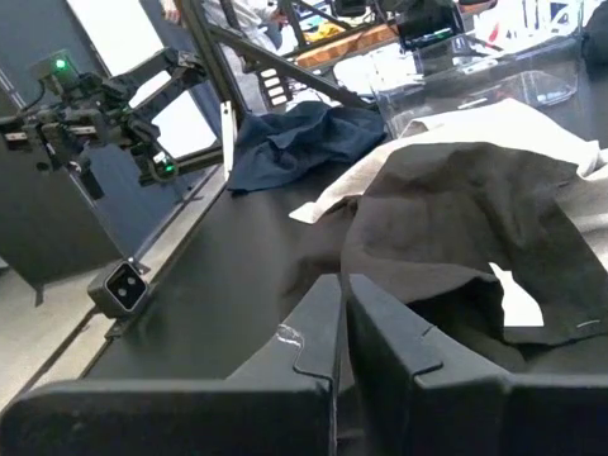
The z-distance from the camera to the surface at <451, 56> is 52.4 cm.
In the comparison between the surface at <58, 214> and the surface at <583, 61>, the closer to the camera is the surface at <583, 61>.
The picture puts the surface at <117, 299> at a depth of 42.9 cm.
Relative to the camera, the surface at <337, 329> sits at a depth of 7.5 cm.
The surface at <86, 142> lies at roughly 34.7 cm from the camera.
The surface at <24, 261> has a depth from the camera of 216.1 cm.
